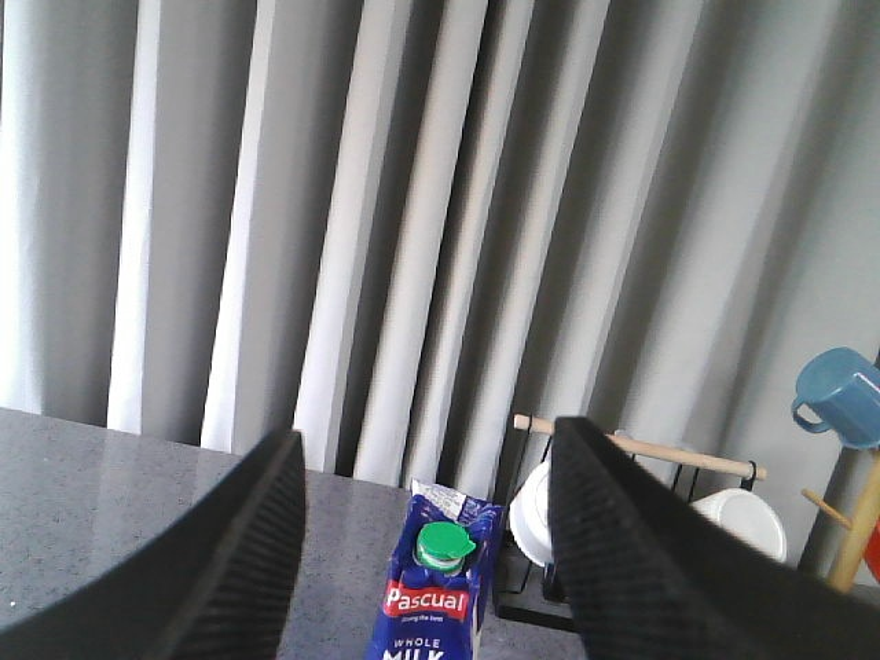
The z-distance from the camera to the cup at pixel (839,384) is six hundred thirty-three millimetres.
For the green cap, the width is thirty millimetres.
